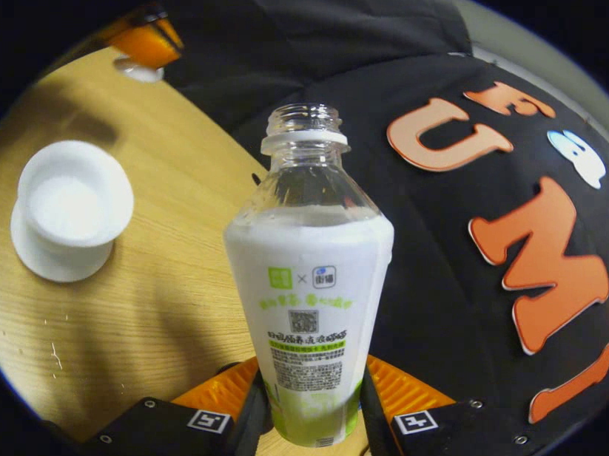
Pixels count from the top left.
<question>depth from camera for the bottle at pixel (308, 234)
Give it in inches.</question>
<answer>2.6 inches, roughly.</answer>
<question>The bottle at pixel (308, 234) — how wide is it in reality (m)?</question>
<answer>Maybe 0.055 metres.</answer>
